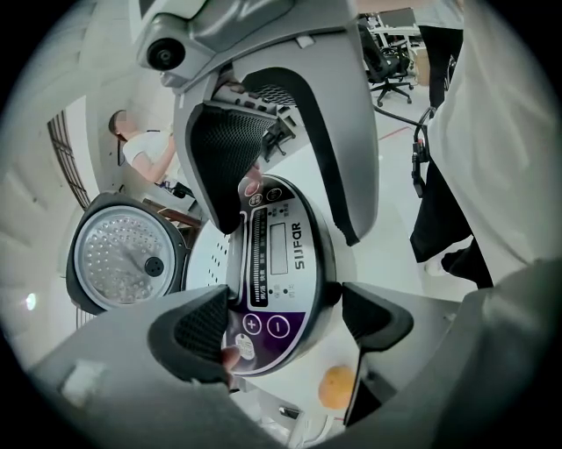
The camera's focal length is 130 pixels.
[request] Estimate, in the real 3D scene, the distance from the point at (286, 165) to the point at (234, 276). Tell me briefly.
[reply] Approximately 19.2 inches.
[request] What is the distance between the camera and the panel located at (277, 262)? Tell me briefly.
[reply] The camera is 3.4 inches from the panel located at (277, 262).
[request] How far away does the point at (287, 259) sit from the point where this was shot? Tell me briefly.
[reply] That's 3.3 inches.
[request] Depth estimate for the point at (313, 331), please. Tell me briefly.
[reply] Depth: 2.6 inches.
